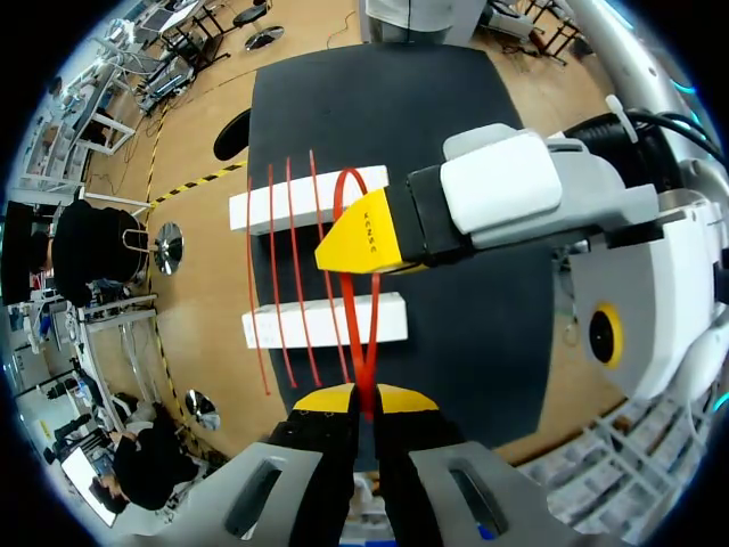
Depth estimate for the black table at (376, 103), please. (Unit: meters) 0.446 m
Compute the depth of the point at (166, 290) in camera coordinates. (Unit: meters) 1.306 m
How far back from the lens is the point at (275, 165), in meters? 0.462 m
